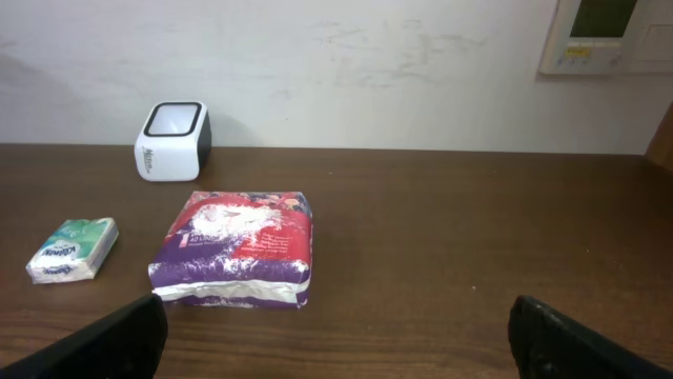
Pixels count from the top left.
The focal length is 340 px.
Input: After going 20 inches forward, am I still short of the green packet @ (68, 258)? Yes or no?
Output: no
Input: Say whether the arm needs to shift left or right to align with the green packet @ (68, 258).
Output: left
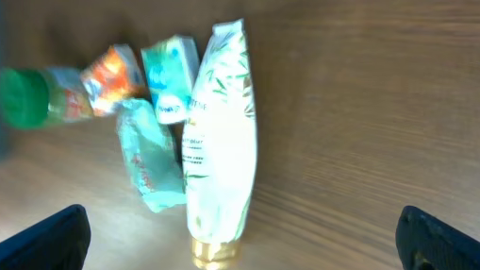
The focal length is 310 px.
Input: After going 3.6 inches forward, am I still short of the green packet @ (144, 136)? Yes or no?
Output: yes
Input: Say whether the arm needs to shift left or right to align with the green packet @ (144, 136).
Output: left
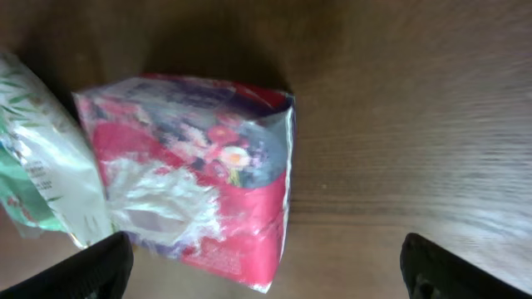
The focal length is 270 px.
Input: After going 2.7 inches forward, am I still short of the green packet @ (25, 204)? Yes or no?
Output: yes
Input: Say whether the arm needs to shift left or right to align with the green packet @ (25, 204).
Output: left
